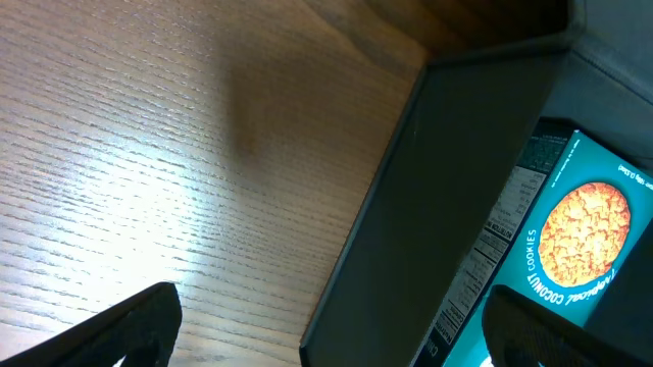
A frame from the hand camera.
For the TCP to reach the teal box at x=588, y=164, what translation is needed in the TCP frame in centimetres? right by 12.7 cm / up by 1.0 cm / forward by 7.7 cm
